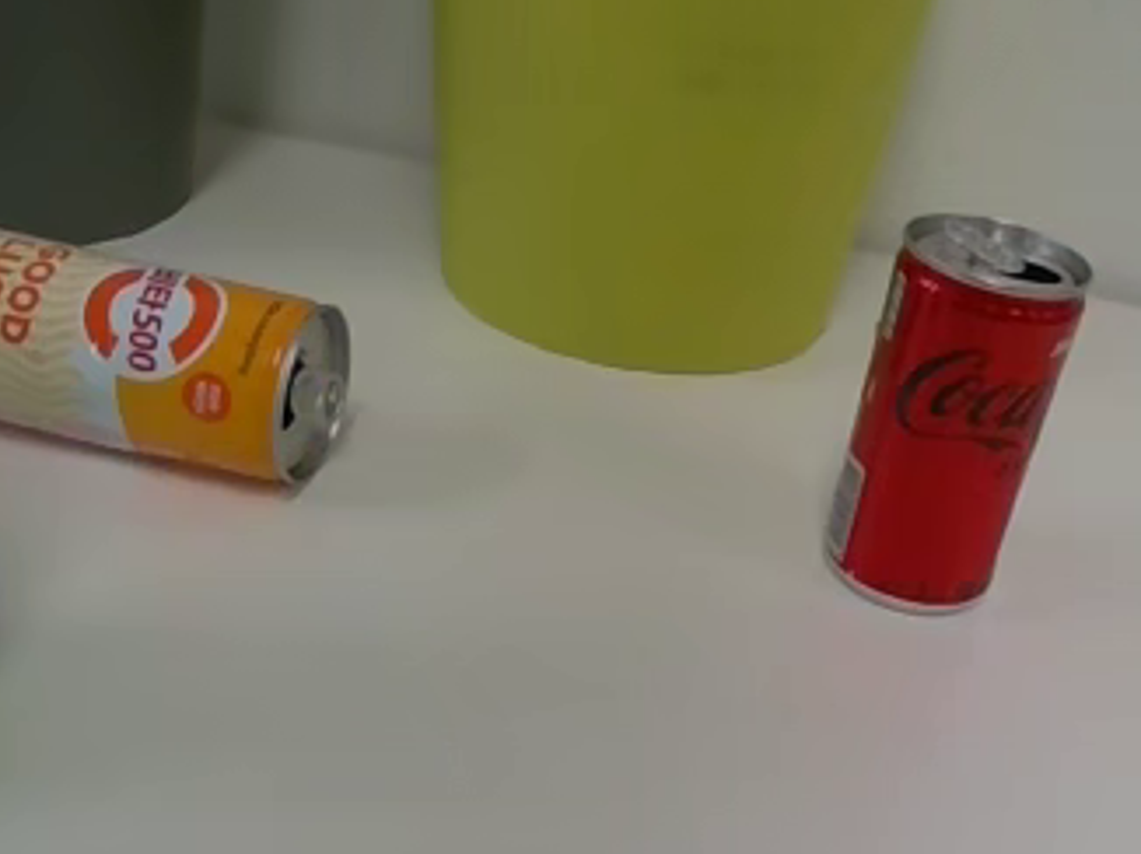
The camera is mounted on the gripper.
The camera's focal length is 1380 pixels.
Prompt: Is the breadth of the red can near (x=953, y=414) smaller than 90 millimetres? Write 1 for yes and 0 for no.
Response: 1

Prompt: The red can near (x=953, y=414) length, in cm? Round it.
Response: 11

